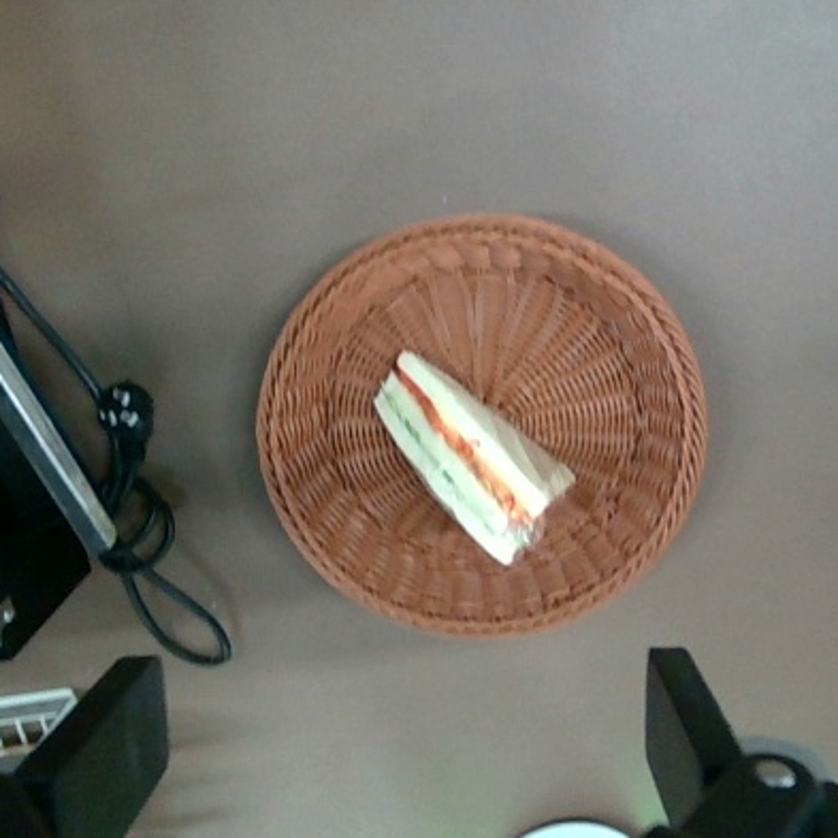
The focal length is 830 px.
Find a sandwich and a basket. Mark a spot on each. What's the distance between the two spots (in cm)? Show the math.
Sandwich: at (468, 457), depth ≈ 50.2 cm
Basket: at (327, 506), depth ≈ 57.4 cm
Gap in the image plane ≈ 10.9 cm
Depth gap = 57.4 − 50.2 = 7.2 cm
Total distance = √(gap in the image plane² + depth gap²) = √(10.9² + 7.2²) = 13.1 cm
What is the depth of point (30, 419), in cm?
47.3
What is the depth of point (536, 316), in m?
0.556
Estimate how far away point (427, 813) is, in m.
0.692
